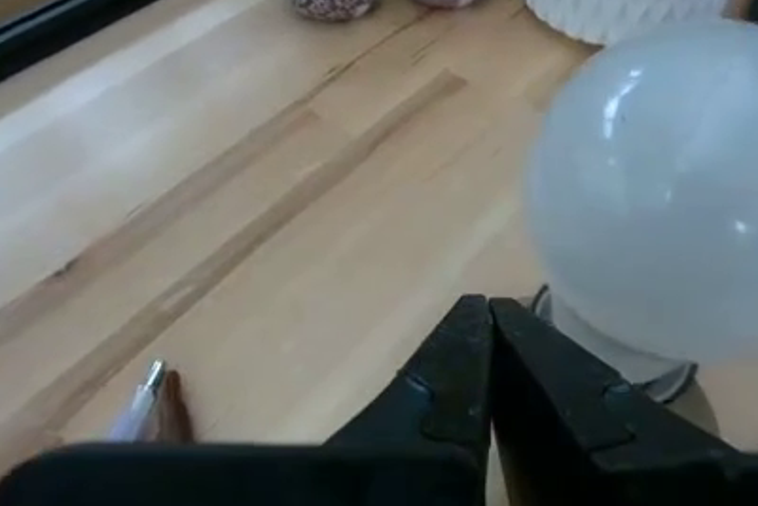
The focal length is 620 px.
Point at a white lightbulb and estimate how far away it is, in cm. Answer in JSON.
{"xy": [715, 192], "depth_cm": 9.1}
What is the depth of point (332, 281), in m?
0.248
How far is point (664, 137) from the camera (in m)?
0.094
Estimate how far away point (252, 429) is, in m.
0.210
